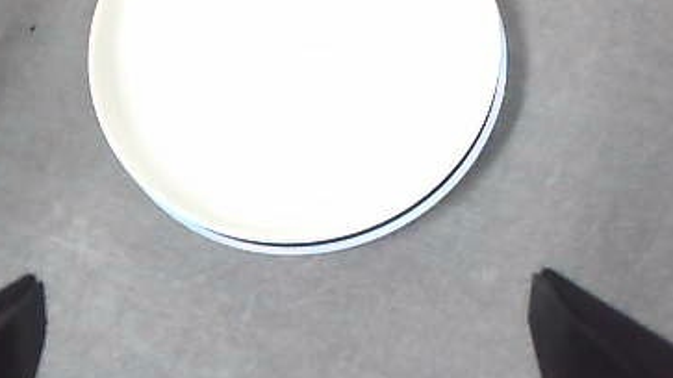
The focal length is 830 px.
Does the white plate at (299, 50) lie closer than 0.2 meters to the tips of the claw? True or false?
false
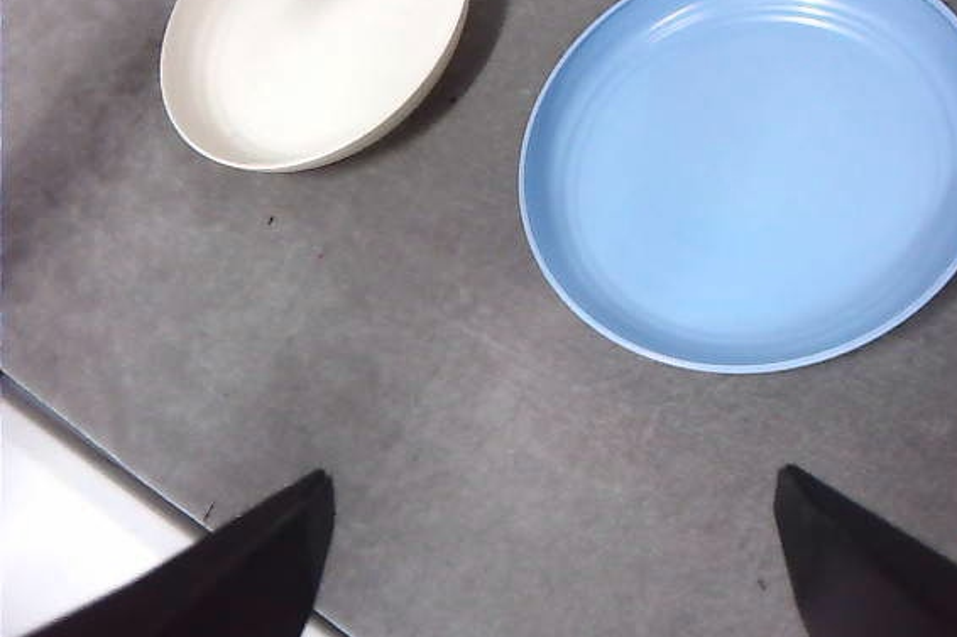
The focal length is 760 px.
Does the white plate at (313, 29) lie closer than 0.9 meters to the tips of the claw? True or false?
true
